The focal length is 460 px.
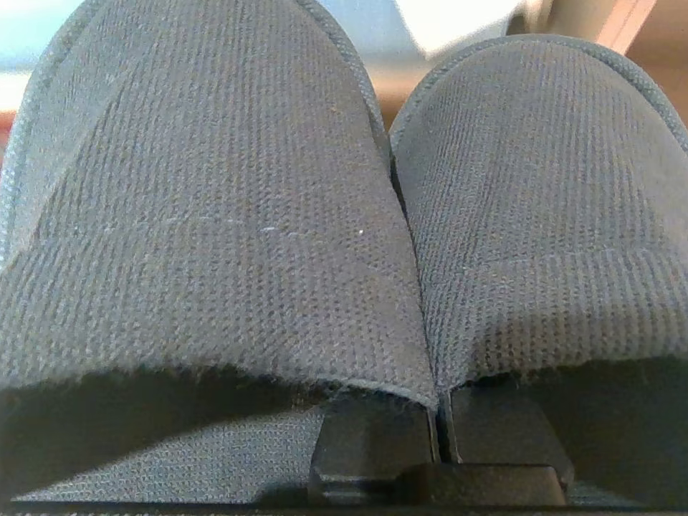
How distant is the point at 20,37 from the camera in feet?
1.402

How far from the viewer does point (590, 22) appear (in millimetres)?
385

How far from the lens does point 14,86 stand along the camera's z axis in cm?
46.9

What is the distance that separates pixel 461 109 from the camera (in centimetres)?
12.0

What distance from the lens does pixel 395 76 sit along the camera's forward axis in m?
0.438

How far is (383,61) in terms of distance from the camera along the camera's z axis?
17.02 inches

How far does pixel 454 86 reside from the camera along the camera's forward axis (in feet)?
0.420
